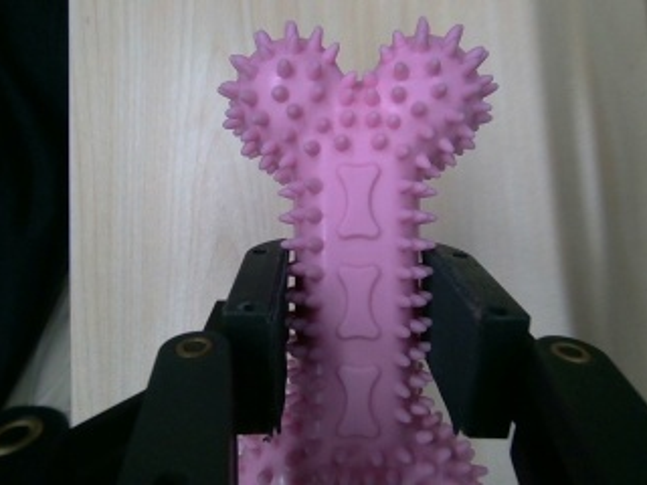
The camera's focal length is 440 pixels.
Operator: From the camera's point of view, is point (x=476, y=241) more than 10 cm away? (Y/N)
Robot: Y
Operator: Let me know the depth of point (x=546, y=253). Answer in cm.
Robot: It's 17.2 cm away.
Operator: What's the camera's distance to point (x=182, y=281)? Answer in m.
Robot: Its depth is about 0.183 m.
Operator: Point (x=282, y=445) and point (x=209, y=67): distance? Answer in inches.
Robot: The distance is about 6.4 in.
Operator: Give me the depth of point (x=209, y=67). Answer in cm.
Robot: I'd estimate 19.0 cm.
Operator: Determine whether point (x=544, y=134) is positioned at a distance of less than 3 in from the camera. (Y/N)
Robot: N
